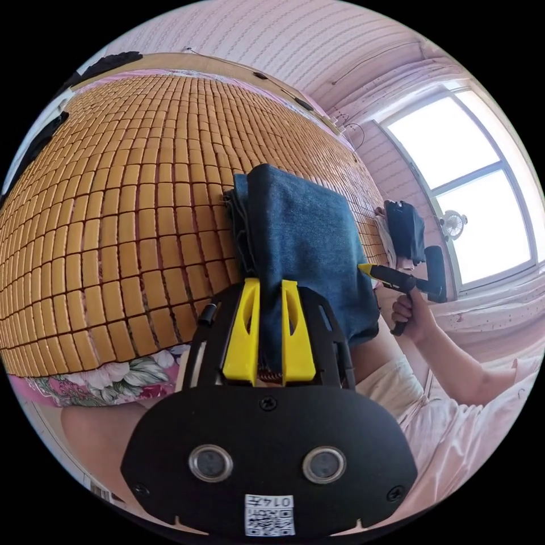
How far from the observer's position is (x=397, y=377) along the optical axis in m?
0.222

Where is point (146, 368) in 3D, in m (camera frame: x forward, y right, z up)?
(0.114, -0.129, -0.091)

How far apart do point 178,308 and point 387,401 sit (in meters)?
0.363

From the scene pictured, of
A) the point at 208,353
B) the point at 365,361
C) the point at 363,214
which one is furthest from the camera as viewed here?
the point at 363,214

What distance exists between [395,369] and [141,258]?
1.482 ft

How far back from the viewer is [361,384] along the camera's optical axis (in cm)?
23.8

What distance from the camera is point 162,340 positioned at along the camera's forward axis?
0.415 feet

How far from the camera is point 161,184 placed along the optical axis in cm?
15.4

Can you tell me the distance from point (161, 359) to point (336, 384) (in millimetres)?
162

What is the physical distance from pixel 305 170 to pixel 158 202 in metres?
0.358

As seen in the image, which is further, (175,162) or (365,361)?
(365,361)

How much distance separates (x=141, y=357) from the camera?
0.368ft

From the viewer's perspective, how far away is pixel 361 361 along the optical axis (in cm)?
28.9

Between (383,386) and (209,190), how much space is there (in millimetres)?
445

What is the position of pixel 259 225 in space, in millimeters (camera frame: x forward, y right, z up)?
(138, -14, 47)

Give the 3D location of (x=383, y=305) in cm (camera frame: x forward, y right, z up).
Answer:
(152.6, 122.2, -30.6)

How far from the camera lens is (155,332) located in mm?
125

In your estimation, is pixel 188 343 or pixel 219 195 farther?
pixel 219 195

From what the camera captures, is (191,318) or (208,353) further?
(191,318)

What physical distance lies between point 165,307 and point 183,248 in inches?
2.62

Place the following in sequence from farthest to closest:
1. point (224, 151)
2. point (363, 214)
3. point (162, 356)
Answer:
point (363, 214) > point (224, 151) > point (162, 356)

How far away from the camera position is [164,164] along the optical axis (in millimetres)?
158

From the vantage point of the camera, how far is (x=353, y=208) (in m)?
0.483
